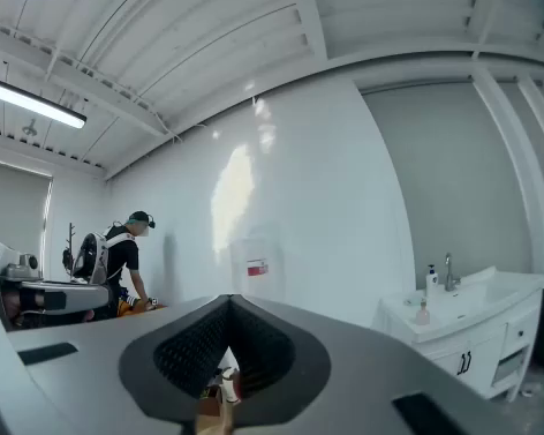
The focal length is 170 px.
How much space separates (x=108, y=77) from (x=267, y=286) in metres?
2.338

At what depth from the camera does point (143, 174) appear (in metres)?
2.030

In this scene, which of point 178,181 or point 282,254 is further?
point 178,181

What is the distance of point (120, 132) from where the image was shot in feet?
5.236

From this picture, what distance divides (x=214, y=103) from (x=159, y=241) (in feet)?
5.531

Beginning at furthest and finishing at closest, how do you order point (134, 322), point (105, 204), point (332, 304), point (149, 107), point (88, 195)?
point (105, 204), point (88, 195), point (149, 107), point (332, 304), point (134, 322)

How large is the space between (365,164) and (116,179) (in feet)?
11.974

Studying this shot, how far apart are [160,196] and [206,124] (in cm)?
105.5

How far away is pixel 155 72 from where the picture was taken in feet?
3.508

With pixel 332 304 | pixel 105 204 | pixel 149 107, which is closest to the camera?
pixel 332 304

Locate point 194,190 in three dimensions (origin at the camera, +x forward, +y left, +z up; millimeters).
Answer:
(1677, 809, 281)

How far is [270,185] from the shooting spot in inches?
56.42

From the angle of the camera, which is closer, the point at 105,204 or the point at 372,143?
the point at 372,143

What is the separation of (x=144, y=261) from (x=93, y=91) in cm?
198.7

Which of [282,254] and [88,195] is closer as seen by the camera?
[282,254]

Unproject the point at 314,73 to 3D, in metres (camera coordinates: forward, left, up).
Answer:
(1.330, -0.442, 1.306)

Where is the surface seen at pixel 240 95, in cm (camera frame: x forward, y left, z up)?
(147.5, 27.0, 121.0)

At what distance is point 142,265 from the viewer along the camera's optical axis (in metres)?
1.773

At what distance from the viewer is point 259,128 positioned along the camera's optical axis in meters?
1.541

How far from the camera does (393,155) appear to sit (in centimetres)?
130.8

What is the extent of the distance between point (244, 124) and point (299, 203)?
98.9 centimetres

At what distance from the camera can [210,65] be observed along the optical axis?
119.9cm

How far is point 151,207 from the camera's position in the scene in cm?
187.0
